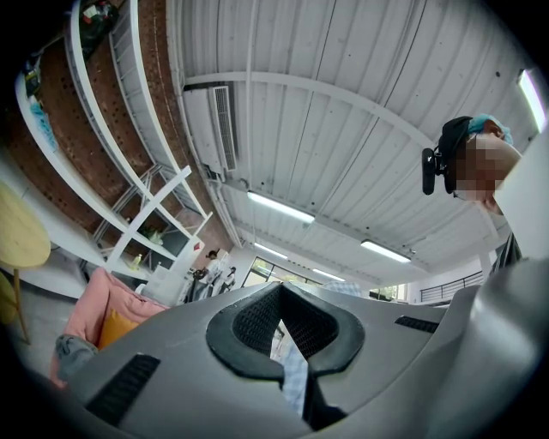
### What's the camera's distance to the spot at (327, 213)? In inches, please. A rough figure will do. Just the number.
97

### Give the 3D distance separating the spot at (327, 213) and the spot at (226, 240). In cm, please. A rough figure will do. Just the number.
412

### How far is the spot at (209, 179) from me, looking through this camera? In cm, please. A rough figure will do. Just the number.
242

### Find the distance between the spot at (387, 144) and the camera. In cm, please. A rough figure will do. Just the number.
112

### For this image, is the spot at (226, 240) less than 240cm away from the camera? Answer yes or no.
No.

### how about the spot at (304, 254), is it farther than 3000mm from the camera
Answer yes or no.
Yes.

